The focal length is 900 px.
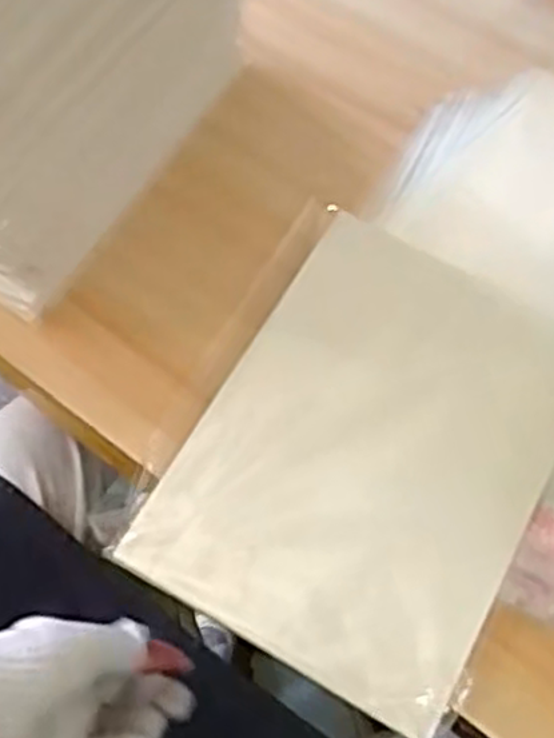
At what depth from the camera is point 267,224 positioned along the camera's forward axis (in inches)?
23.16

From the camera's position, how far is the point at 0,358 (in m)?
0.56

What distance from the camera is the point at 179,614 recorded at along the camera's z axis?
0.59 metres

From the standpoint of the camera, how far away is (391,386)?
54.3 cm

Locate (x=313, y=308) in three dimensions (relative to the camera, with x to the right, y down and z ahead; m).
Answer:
(0.022, -0.038, 0.558)

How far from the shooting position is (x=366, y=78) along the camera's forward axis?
0.65 m

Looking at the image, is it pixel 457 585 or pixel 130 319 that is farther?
pixel 130 319

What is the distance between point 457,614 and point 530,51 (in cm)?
42.4

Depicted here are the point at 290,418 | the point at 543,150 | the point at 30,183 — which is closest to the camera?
the point at 30,183

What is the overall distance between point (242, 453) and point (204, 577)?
0.07 m

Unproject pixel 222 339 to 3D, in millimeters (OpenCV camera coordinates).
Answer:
(-34, -18, 552)

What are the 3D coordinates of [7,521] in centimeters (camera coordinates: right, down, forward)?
(-17.6, 9.9, 59.5)

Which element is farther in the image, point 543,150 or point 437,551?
point 543,150

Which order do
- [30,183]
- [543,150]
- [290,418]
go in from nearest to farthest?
[30,183] → [290,418] → [543,150]

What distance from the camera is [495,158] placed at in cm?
60.3

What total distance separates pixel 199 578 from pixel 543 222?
31.8 centimetres

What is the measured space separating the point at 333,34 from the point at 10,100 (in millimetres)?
317

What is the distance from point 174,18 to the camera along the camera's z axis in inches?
20.99

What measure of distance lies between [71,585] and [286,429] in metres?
0.18

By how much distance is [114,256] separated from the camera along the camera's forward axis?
0.58m

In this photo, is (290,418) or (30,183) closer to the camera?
(30,183)

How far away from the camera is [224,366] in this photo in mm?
543

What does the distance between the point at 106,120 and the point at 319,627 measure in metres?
0.31
